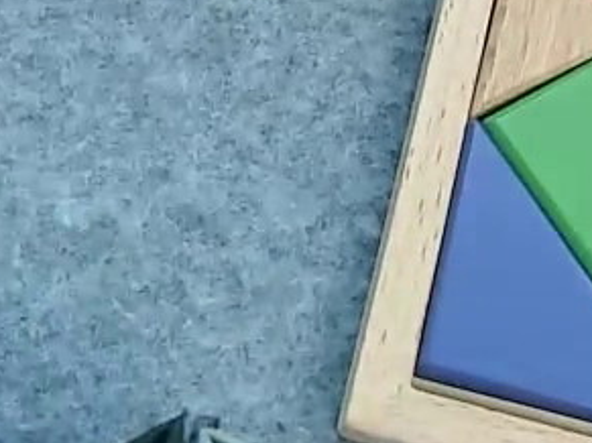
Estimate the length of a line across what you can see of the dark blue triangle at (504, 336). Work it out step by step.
Physical size ≈ 3.1 cm
Edges: (440, 382), (587, 279)
Size in the image = sqrt((587 - 440)^2 + (382 - 279)^2) = 179 px
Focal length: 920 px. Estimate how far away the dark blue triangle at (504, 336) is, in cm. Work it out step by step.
Depth = focal length * physical size / size in the image = 920 * 3.1 / 179 = 15.9 cm
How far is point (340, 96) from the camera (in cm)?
17.4
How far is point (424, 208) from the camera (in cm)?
15.9
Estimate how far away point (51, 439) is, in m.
0.152
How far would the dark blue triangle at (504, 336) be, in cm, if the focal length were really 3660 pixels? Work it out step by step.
Depth = focal length * physical size / size in the image = 3660 * 3.1 / 179 = 63.4 cm
